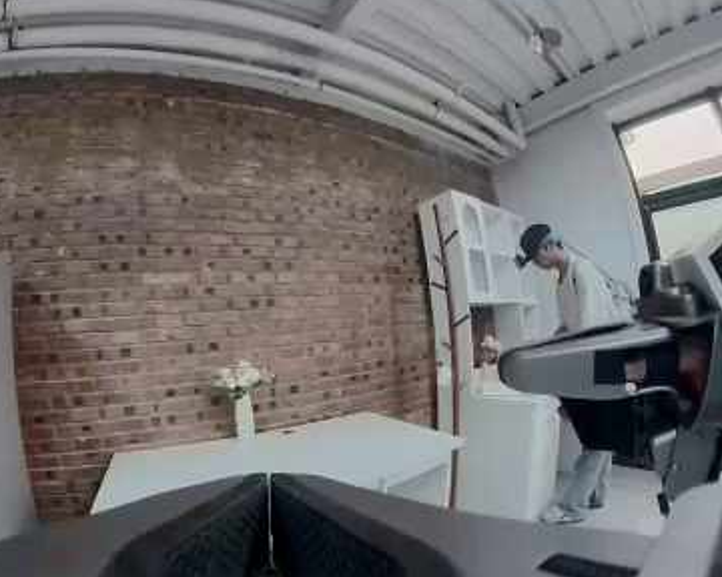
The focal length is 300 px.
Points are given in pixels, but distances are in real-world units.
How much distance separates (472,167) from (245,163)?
2.186m

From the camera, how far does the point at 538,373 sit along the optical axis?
18.4 cm

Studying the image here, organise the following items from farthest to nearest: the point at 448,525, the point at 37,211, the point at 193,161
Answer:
the point at 193,161
the point at 37,211
the point at 448,525

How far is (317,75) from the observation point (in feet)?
5.019

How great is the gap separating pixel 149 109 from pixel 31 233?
2.647 feet

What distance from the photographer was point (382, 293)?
176.9cm

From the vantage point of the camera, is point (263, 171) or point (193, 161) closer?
point (193, 161)

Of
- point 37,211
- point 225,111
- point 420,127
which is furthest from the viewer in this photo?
point 420,127

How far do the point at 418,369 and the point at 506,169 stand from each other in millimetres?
2187

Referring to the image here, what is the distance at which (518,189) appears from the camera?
9.177 ft

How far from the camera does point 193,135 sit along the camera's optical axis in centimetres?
123.8

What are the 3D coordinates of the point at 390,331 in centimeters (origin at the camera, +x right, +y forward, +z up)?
(17.0, 176.1, -24.4)

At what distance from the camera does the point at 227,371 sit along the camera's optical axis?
1.040 metres

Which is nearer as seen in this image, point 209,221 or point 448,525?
point 448,525

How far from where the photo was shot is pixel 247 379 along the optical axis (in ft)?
3.438

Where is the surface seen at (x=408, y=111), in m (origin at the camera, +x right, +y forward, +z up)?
(0.371, 2.049, 1.227)

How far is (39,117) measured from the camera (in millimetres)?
779

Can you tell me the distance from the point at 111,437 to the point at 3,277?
2.399ft

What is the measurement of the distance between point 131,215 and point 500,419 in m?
1.997

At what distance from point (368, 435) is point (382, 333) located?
25.87 inches

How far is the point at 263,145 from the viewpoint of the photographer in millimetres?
1466

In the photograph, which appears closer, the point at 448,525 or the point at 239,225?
the point at 448,525

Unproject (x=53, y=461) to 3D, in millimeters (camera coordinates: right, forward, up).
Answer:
(-1110, 626, -644)
